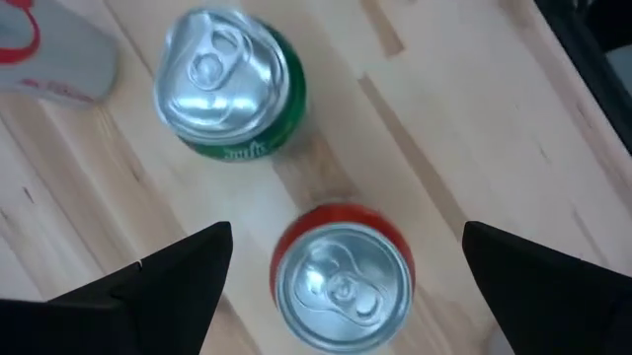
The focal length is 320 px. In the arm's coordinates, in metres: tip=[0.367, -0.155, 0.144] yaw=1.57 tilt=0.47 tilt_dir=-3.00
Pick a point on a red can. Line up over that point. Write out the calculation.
Red can: pixel (340, 284)
Going straight down, the gripper lands at: (348, 234)
Error right in the picture ≈ -0.004 m
Error up in the picture ≈ -0.018 m
Picture right, in the arm's axes = (cos(yaw), sin(yaw)) = (cos(1.57), sin(1.57)) = (0.001, 1.000)
Picture up, in the arm's axes = (-sin(yaw), cos(yaw)) = (-1.000, 0.001)
Move = error right × picture right + error up × picture up = -0.004 × (0.001, 1.000) + (-0.018) × (-1.000, 0.001) = (0.018, -0.004) m
Target = tip + move = (0.367, -0.155) + (0.018, -0.004) = (0.385, -0.159) m
Distance to move = √(0.018² + (-0.004)²) = 0.018 m
Already lined up (within 0.02 m)? 0.018 < 0.02, so yes
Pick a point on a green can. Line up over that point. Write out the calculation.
Green can: pixel (228, 92)
Going straight down, the gripper lands at: (348, 234)
Error right in the picture ≈ -0.043 m
Error up in the picture ≈ 0.052 m
Picture right, in the arm's axes = (cos(yaw), sin(yaw)) = (cos(1.57), sin(1.57)) = (0.001, 1.000)
Picture up, in the arm's axes = (-sin(yaw), cos(yaw)) = (-1.000, 0.001)
Move = error right × picture right + error up × picture up = -0.043 × (0.001, 1.000) + 0.052 × (-1.000, 0.001) = (-0.052, -0.043) m
Target = tip + move = (0.367, -0.155) + (-0.052, -0.043) = (0.315, -0.198) m
Distance to move = √((-0.052)² + (-0.043)²) = 0.067 m
Already lined up (within 0.02 m)? 0.067 ≥ 0.02, so no
